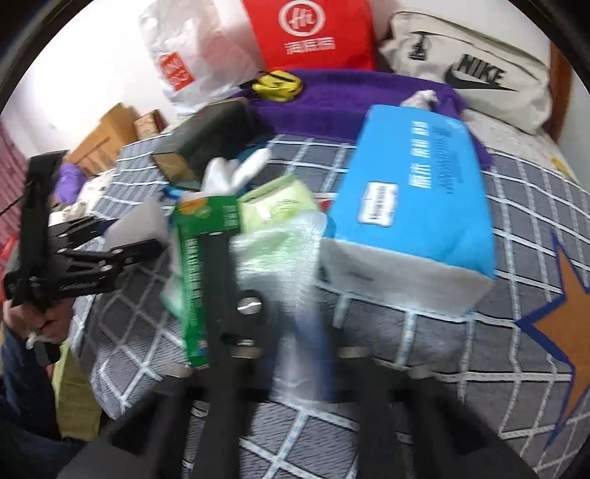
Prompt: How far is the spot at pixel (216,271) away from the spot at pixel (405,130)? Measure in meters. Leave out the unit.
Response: 0.158

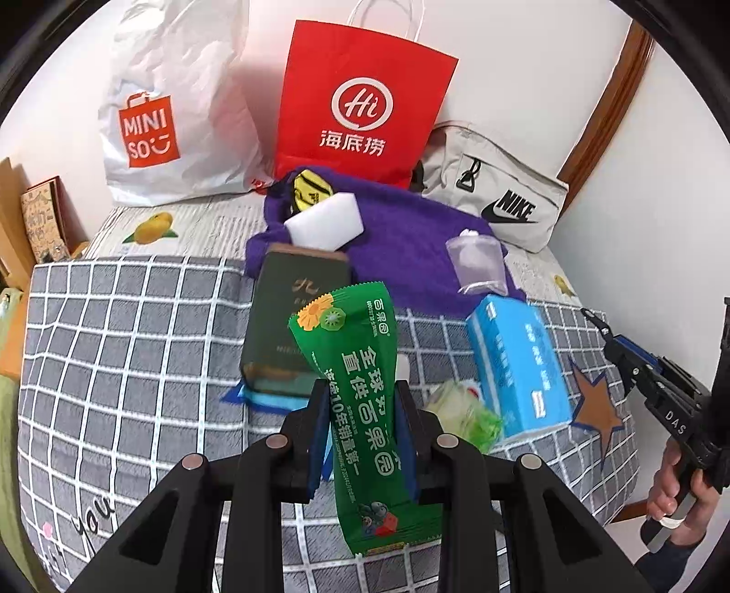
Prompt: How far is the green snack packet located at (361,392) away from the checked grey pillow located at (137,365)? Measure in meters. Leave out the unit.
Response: 0.226

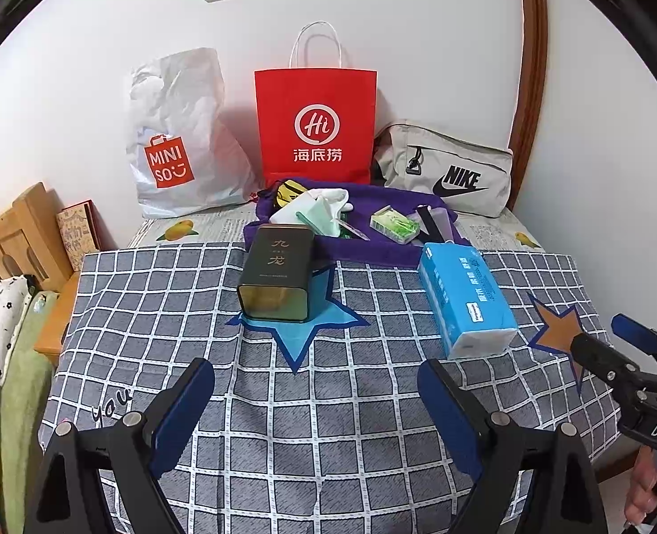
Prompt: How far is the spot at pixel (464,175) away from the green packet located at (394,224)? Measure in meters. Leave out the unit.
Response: 0.241

